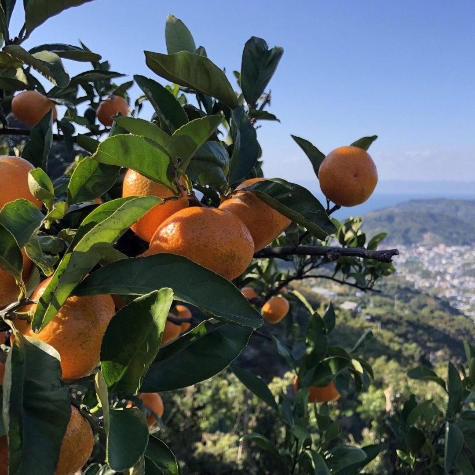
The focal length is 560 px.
wondering how long the ripe orange mandarin near (x=206, y=239) is approximately 0.067 m
